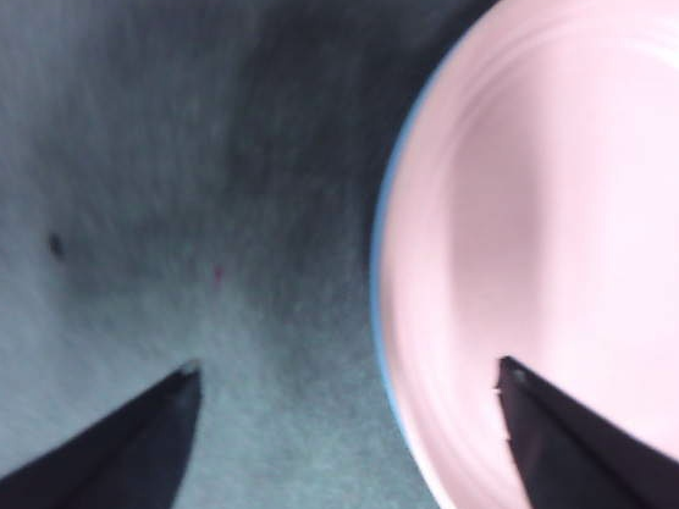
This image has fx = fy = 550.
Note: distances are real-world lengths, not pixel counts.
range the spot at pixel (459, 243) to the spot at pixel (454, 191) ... 17 millimeters
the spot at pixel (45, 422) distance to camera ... 153 millimeters
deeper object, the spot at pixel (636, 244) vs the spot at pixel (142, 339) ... The spot at pixel (636, 244)
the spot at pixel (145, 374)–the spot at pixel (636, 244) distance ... 168 millimeters
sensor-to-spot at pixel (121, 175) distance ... 156 millimeters
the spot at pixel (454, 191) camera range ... 172 millimeters
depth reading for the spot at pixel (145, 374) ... 159 millimeters
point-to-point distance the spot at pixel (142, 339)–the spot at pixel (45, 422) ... 32 millimeters
